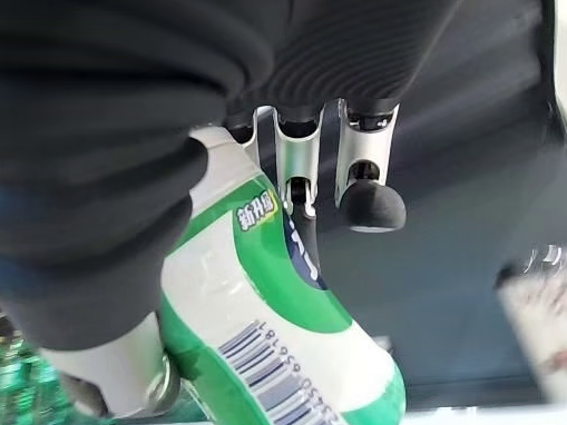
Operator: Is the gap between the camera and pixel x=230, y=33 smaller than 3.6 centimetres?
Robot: nope
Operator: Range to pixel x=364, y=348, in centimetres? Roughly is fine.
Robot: 10
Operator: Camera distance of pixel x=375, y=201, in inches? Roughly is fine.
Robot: 5
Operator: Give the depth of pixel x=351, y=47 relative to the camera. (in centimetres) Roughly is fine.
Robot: 7
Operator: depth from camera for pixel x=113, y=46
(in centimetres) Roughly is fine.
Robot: 4
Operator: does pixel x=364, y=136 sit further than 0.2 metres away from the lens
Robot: nope
